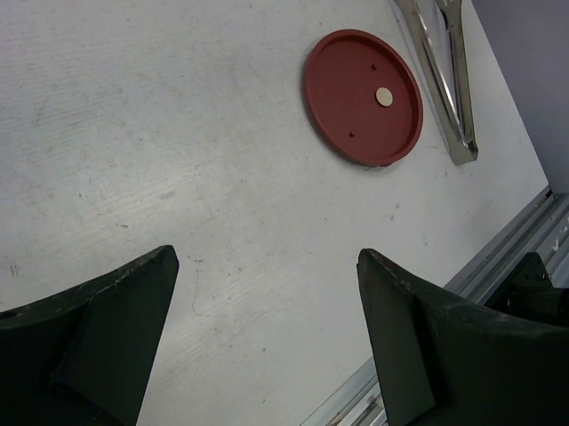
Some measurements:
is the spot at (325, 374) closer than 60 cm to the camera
yes
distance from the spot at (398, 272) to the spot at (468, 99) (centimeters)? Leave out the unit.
40.6
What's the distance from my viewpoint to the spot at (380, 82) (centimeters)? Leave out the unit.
37.4
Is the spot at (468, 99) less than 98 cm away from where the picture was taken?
yes
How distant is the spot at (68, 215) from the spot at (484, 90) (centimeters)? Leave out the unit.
53.9
